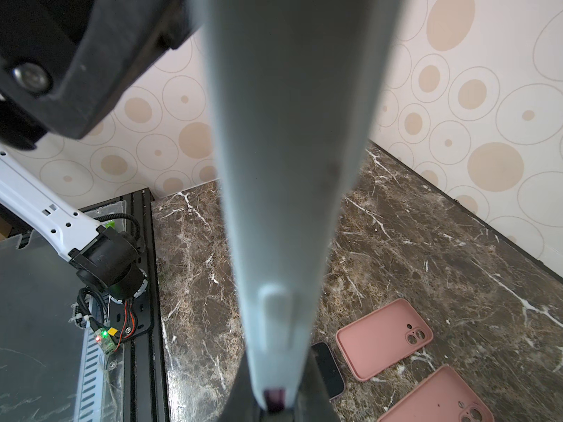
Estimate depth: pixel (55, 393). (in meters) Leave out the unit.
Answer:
0.364
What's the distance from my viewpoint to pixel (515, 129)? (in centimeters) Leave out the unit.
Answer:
47.9
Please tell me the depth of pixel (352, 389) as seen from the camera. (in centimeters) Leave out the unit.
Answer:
35.5
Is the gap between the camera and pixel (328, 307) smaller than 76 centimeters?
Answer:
yep
